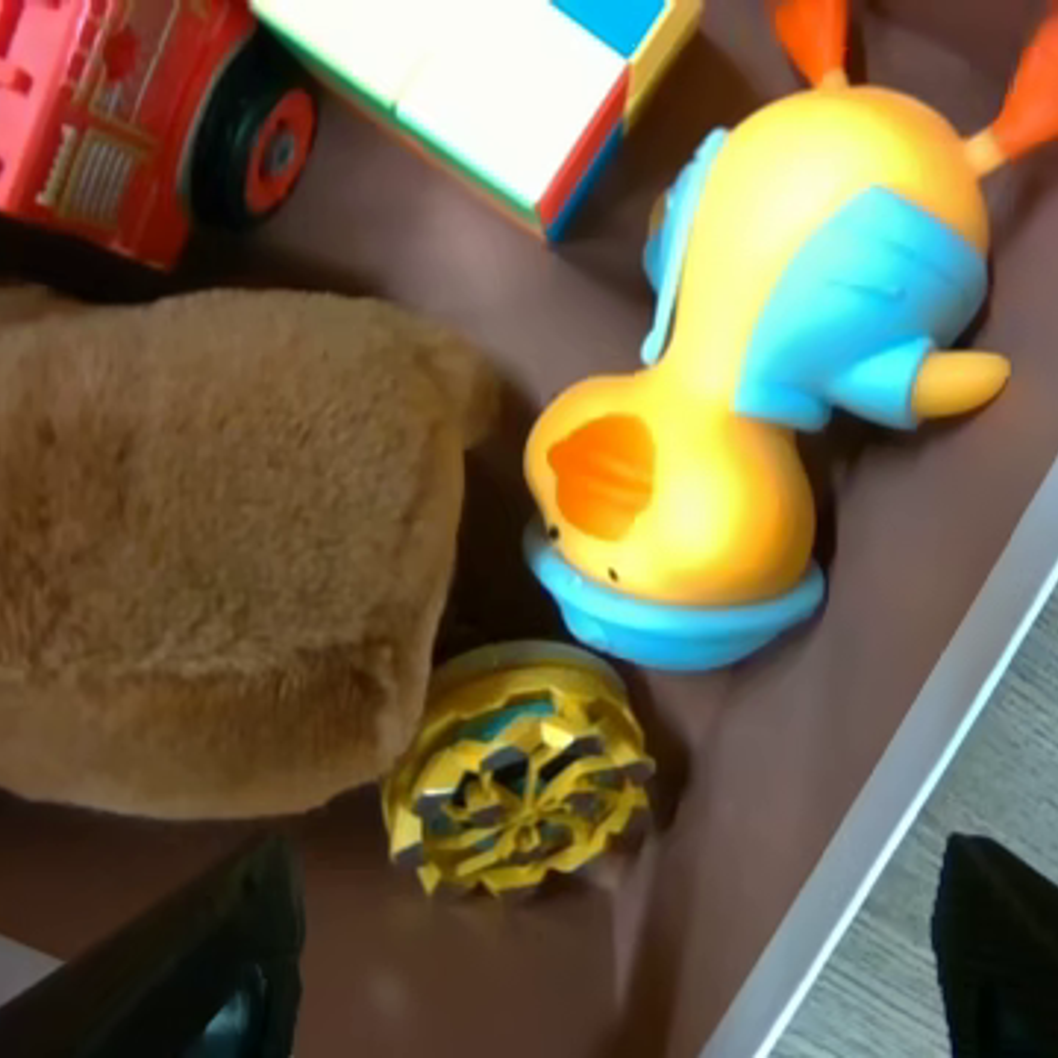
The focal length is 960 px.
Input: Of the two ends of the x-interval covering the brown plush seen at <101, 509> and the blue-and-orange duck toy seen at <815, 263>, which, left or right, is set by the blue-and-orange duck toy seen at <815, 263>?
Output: right
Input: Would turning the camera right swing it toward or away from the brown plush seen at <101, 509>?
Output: away from
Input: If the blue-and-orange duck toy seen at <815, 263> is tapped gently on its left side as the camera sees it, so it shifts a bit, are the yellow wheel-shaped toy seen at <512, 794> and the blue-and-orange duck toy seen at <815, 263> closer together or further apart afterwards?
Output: further apart
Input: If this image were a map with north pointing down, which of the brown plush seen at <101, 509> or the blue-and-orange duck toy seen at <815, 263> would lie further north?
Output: the brown plush
